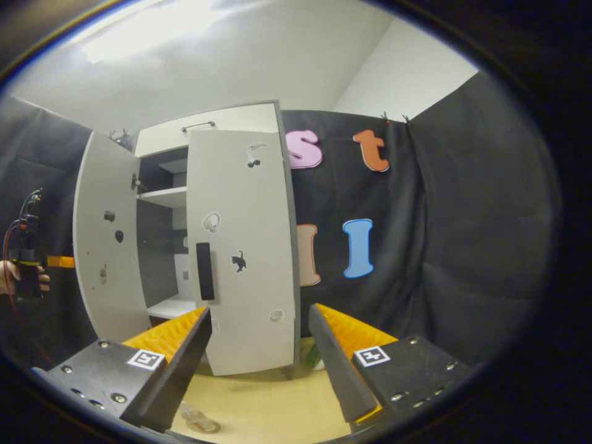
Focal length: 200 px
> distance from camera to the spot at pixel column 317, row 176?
0.896 m
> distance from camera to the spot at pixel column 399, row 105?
1.072 m
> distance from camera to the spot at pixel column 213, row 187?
0.434 m
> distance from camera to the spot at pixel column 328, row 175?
0.904 m
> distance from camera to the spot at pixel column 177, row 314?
0.502 m
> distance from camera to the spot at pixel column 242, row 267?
0.455 m
